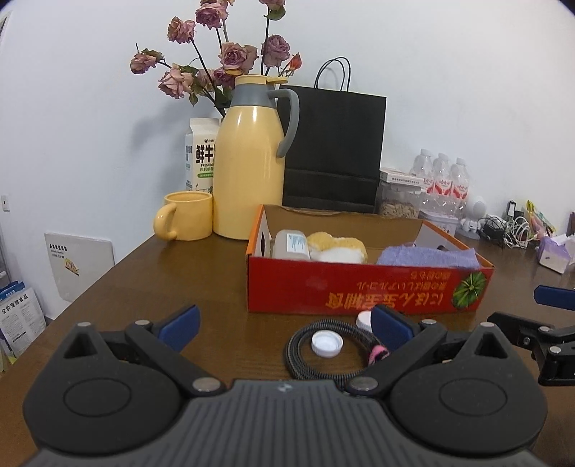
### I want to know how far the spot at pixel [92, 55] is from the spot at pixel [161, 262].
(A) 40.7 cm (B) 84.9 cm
B

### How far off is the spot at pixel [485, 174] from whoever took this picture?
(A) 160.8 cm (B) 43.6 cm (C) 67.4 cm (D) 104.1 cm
C

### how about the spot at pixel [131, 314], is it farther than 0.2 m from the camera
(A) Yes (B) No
A

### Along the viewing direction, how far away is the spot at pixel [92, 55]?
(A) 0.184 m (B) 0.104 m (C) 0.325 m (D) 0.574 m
D

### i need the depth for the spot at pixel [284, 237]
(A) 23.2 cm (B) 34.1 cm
B

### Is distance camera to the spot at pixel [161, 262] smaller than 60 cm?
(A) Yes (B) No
A

